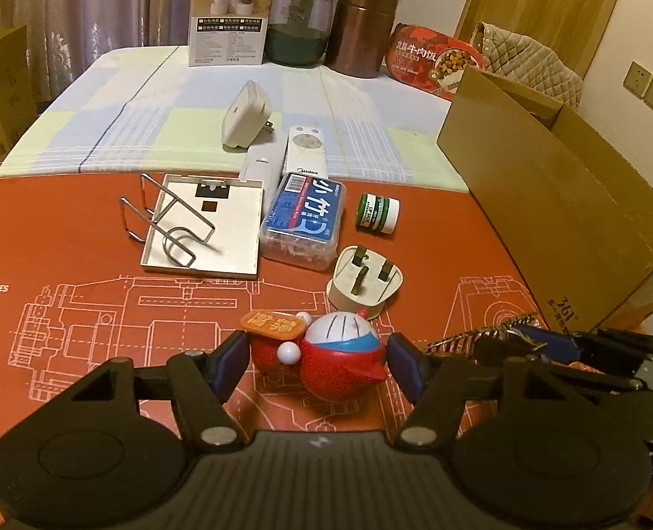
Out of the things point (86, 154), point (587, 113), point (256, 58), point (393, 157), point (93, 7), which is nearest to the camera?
point (86, 154)

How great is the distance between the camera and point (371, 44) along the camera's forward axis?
0.533 meters

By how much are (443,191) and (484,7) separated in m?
0.579

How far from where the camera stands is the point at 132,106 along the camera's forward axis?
37.0 centimetres

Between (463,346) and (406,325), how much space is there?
46mm

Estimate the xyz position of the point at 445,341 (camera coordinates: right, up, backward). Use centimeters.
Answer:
(8.8, -5.7, -23.8)

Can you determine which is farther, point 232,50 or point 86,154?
point 232,50

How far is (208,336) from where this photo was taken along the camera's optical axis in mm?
208

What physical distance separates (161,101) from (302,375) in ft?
1.382

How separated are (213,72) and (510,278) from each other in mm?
521

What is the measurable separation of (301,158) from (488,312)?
0.230 meters

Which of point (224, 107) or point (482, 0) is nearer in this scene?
point (224, 107)

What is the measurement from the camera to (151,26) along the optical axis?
1.027 meters

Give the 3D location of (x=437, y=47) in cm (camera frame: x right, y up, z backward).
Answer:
(22.0, 42.4, -54.7)

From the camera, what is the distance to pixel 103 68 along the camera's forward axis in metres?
0.440

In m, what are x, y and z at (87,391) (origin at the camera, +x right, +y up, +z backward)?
(-0.063, -0.034, -0.069)

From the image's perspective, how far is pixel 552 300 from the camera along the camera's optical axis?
0.266 meters

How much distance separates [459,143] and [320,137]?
18.2cm

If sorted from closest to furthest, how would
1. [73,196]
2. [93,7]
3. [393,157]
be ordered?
[73,196]
[393,157]
[93,7]

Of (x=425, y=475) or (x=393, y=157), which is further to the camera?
(x=393, y=157)

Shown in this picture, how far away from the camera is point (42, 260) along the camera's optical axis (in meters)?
0.208

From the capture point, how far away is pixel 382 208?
0.287 meters

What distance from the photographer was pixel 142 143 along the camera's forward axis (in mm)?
324
